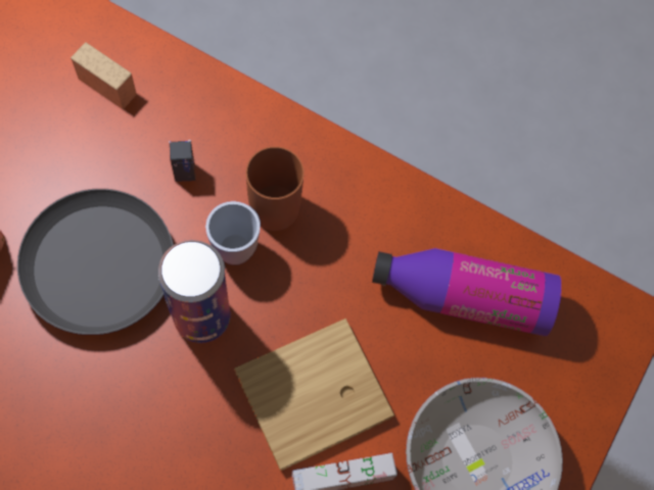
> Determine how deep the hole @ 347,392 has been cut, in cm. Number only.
0.5
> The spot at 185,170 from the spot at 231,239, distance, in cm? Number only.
7.9
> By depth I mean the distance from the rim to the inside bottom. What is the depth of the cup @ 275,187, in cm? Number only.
8.0
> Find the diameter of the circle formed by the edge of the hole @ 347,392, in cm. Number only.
1.3
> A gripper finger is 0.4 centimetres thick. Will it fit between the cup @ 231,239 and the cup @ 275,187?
Yes
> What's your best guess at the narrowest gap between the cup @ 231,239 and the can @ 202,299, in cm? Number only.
2.2
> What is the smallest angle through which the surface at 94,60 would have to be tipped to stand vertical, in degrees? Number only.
90
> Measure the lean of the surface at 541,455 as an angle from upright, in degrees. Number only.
52
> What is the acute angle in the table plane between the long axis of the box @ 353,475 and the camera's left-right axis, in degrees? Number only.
10
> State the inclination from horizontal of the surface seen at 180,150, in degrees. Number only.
0
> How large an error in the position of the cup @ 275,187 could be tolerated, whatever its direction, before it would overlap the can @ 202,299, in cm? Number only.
7.6
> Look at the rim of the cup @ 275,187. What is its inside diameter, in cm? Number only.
5.0
